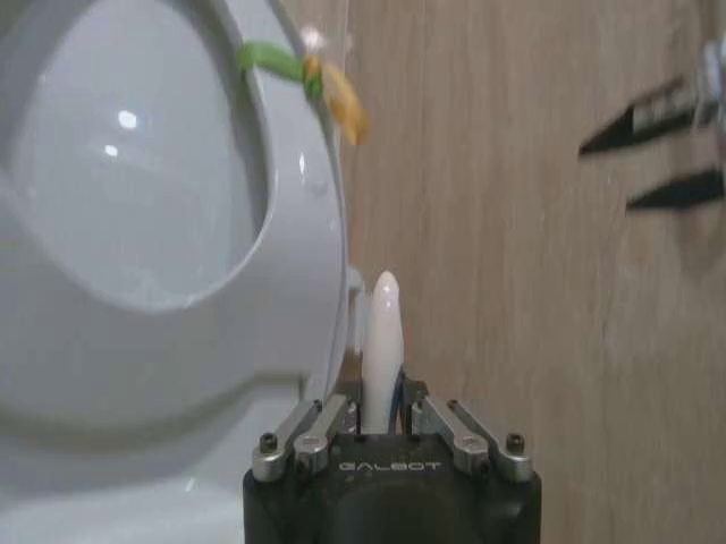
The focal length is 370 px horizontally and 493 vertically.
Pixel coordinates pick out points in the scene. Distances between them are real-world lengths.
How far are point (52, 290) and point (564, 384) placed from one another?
0.581 meters

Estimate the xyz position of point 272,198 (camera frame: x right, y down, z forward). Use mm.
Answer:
(-88, -56, 358)

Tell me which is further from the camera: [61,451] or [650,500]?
[650,500]

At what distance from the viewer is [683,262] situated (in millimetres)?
458

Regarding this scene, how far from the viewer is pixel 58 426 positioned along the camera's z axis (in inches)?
10.24

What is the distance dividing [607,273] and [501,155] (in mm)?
231

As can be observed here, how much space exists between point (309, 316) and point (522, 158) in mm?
452

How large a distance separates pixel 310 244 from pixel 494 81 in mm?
497

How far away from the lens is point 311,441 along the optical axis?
0.132m

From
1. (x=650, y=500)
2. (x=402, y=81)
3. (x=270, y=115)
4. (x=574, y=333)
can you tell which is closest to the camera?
(x=270, y=115)

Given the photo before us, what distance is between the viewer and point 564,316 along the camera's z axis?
54.7 cm

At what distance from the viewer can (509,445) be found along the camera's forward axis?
0.415ft

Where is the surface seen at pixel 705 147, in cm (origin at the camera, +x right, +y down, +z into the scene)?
(42.6, -12.0, 46.1)

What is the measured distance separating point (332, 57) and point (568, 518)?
907mm

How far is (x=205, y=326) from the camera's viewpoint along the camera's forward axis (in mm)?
310

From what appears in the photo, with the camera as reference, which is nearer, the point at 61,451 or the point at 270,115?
the point at 61,451

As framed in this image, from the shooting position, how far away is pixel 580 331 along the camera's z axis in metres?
0.528

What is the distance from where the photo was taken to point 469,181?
0.694 metres

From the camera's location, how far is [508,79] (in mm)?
667

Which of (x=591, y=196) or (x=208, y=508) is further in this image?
(x=591, y=196)

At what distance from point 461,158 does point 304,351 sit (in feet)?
1.583

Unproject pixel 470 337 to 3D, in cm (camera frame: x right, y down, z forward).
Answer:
(18.4, 8.0, 64.9)

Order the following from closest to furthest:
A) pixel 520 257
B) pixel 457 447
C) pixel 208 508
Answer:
pixel 457 447
pixel 208 508
pixel 520 257
